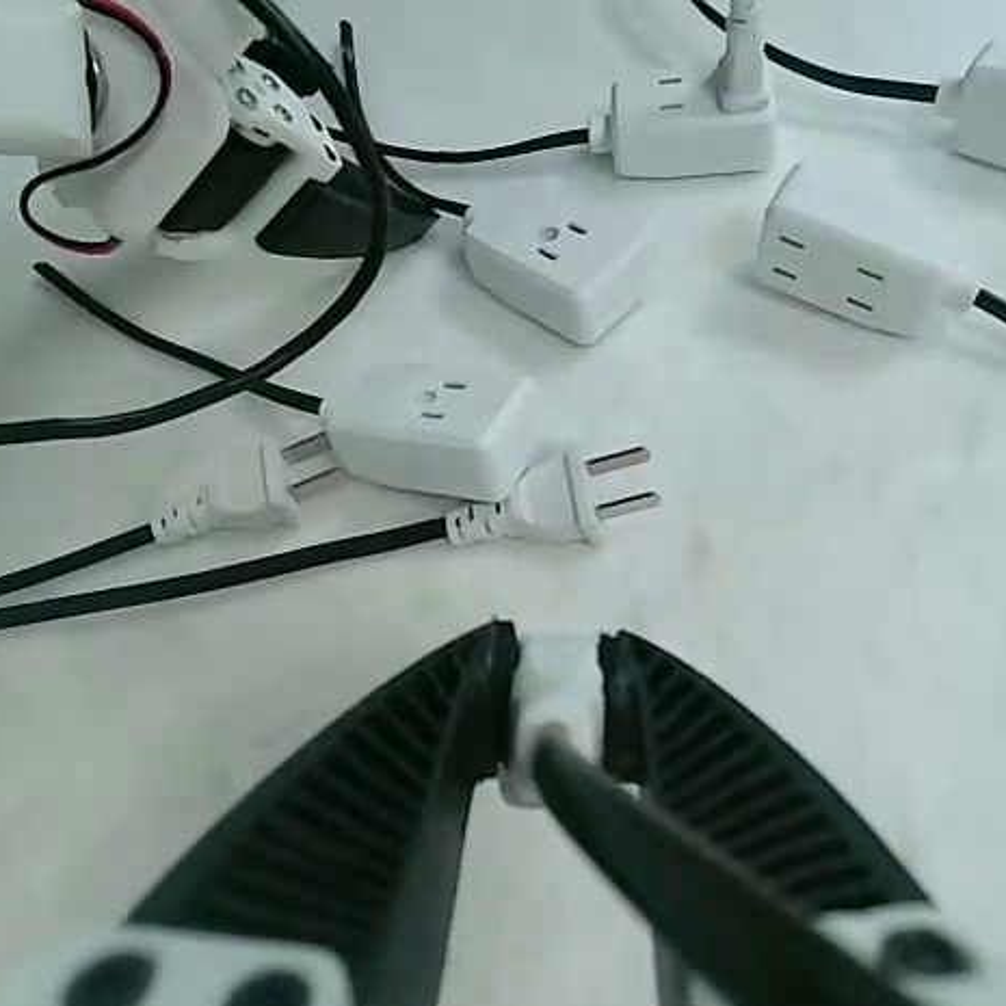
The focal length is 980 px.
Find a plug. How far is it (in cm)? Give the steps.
Pixel: (565, 265)
Opposite edges: (464, 243), (646, 291)
Apparent span = sqrt((646 - 464)^2 + (291 - 243)^2) = 188 px
True span: about 5.2 cm
Distance from the camera = focal length * true span / apparent span = 980 * 5.2 / 188 = 27.1 cm
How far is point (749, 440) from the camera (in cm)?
24.0
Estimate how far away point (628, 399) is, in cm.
25.1
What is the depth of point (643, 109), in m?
0.265
